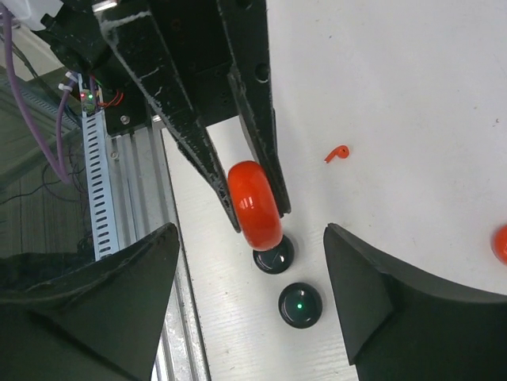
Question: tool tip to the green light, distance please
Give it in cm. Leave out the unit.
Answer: 22.0

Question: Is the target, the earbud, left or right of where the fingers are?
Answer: right

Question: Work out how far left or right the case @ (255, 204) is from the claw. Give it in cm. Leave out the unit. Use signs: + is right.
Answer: 0.2

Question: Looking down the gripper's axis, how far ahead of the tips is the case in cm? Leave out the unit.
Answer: 1.1

